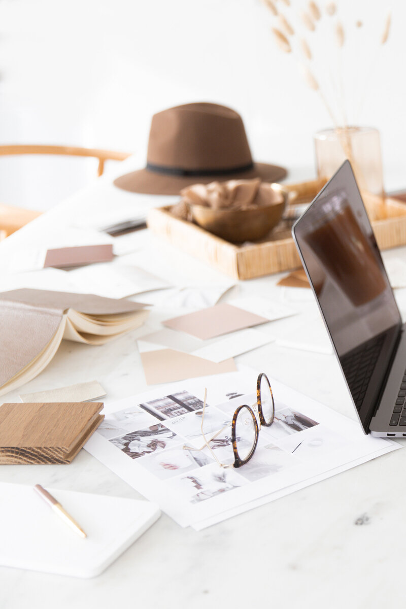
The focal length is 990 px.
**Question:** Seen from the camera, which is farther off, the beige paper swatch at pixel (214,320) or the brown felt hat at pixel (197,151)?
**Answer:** The brown felt hat.

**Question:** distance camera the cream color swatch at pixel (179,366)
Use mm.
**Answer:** 1255 mm.

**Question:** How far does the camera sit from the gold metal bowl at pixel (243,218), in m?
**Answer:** 1.618 m.

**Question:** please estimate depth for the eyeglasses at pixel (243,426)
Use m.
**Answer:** 1.085 m.

